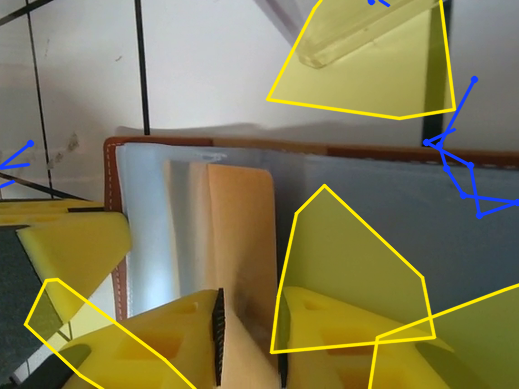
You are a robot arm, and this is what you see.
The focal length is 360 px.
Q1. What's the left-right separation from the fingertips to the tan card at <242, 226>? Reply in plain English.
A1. Approximately 0.1 inches to the left.

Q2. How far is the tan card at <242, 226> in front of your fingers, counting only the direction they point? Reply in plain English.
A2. 0.4 inches along the approach axis.

